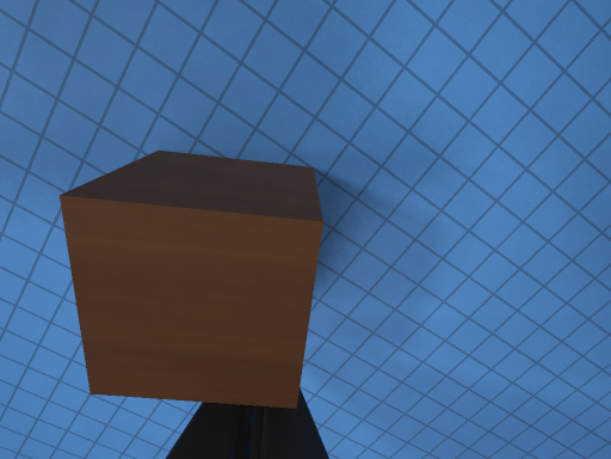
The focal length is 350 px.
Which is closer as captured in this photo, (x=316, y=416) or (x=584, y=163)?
(x=584, y=163)

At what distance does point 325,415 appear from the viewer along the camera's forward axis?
0.128 meters

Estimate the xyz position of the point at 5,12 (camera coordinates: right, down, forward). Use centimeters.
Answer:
(-6.8, -4.9, 7.9)

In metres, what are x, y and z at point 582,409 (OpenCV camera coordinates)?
(0.102, 0.066, 0.128)

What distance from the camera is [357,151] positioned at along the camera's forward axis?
9.2 centimetres

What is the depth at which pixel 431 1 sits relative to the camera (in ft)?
0.260

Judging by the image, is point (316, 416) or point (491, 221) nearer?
point (491, 221)

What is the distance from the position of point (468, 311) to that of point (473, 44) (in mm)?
76

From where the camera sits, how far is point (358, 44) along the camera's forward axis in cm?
8.2

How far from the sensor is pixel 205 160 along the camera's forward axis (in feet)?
0.281

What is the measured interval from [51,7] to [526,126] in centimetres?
11.7

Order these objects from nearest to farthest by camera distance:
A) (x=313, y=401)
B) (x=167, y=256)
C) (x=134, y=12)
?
(x=167, y=256)
(x=134, y=12)
(x=313, y=401)

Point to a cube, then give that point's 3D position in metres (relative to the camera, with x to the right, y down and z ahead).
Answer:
(195, 277), at (-0.019, 0.008, 0.059)

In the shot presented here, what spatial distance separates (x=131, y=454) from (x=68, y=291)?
2.87 inches

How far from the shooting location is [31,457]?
5.25 inches

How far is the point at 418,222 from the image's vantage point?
0.100 metres

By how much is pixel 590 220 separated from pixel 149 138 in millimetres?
124

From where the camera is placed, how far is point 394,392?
0.124 meters
